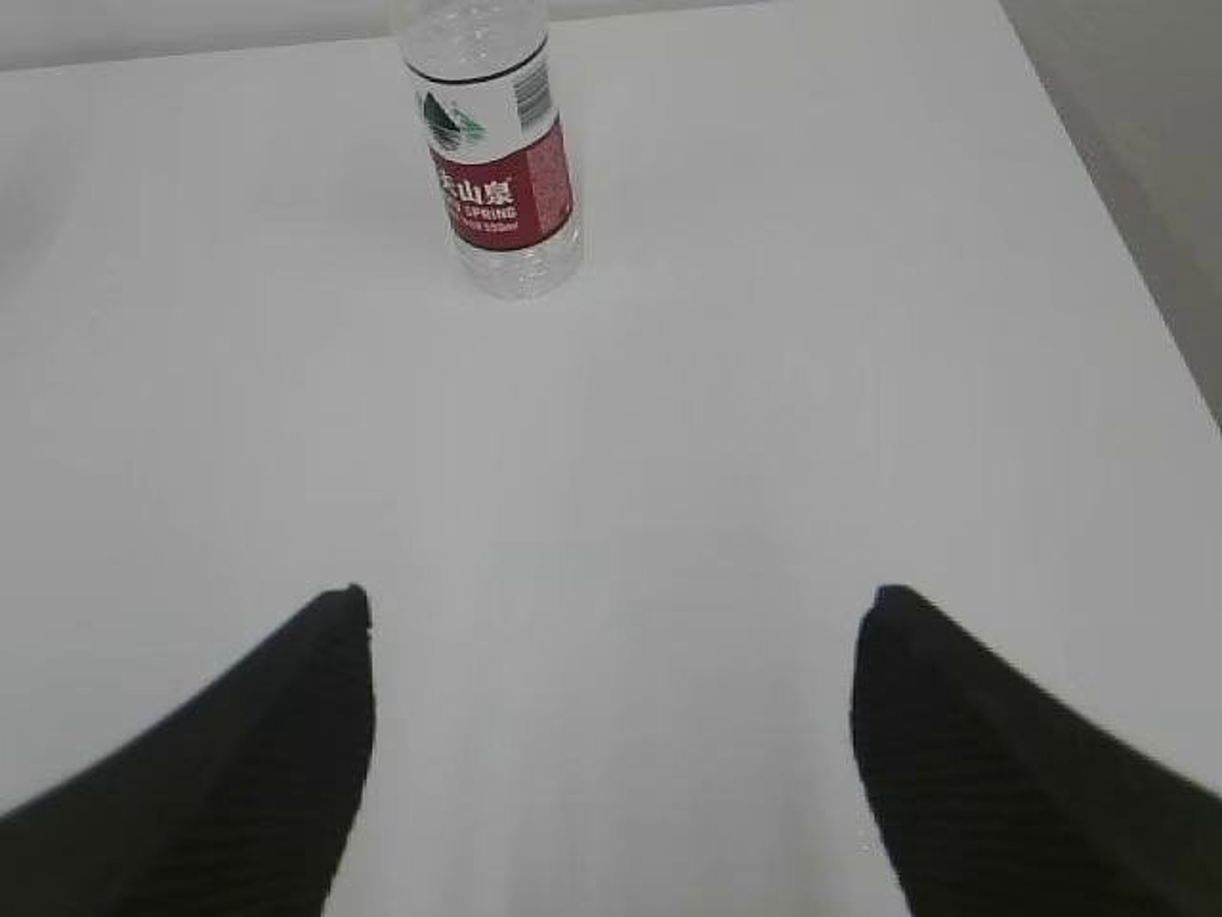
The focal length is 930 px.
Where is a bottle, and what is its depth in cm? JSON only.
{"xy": [491, 155], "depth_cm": 38.1}
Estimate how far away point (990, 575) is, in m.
0.344
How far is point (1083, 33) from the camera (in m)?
0.602
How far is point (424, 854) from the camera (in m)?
0.299
